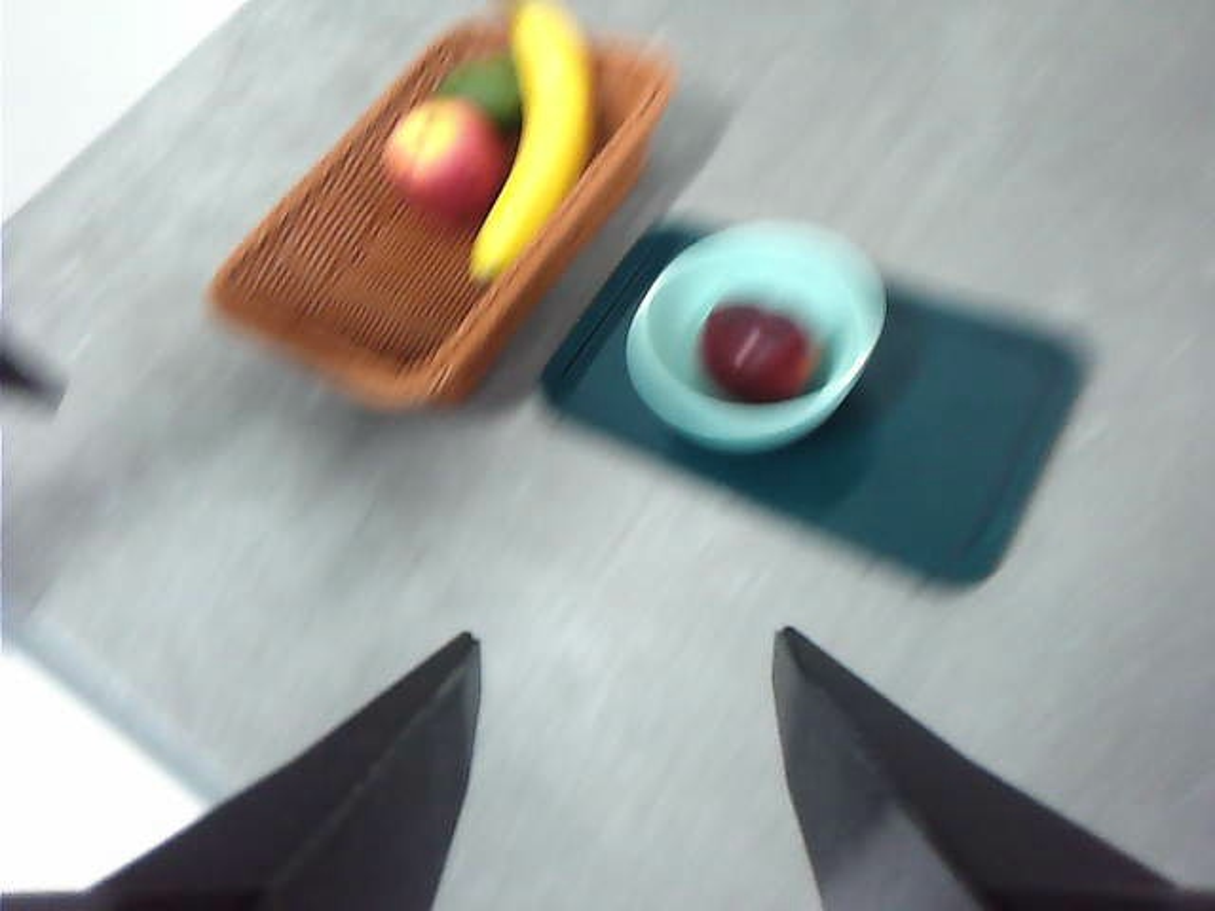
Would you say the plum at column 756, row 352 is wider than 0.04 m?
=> Yes
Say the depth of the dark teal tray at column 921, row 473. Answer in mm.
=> 428 mm
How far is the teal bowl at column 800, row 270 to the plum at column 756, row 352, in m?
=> 0.067 m
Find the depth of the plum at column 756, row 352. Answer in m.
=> 0.420 m
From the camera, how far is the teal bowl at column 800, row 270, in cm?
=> 45.6 cm
